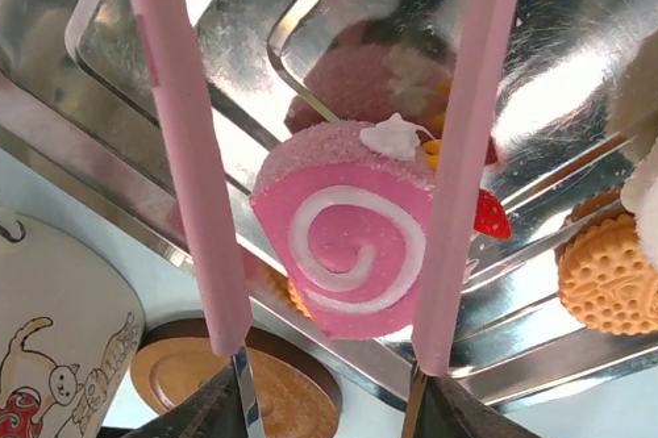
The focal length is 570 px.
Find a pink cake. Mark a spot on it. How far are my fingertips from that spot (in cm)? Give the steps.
Where the fingertips would meet: pixel (329, 369), depth ≈ 14.9 cm
Pink cake: pixel (341, 200), depth ≈ 14.4 cm
Forward = object depth − fingertip depth = 14.4 − 14.9 = -0.5 cm
Right of the fingertips ≈ 0.3 cm
Down from the fingertips ≈ -4.3 cm
Total distance = √(forward² + right² + down²) = √((-0.5)² + 0.3² + (-4.3)²) = 4.3 cm
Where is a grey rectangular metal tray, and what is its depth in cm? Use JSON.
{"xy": [23, 50], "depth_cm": 17.0}
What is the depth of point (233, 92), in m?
0.169
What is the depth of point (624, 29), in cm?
13.6
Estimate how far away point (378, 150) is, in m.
0.141
